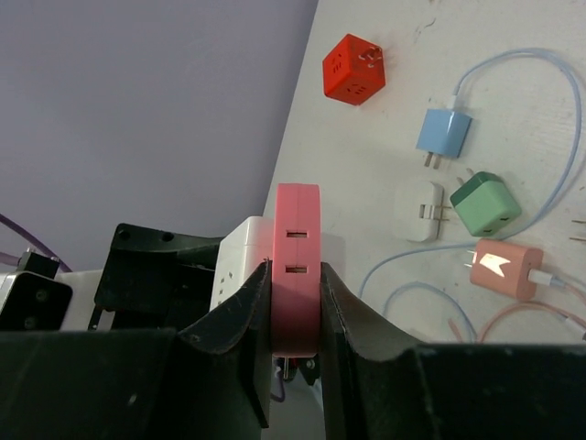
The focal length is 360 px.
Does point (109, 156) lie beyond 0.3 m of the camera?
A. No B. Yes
B
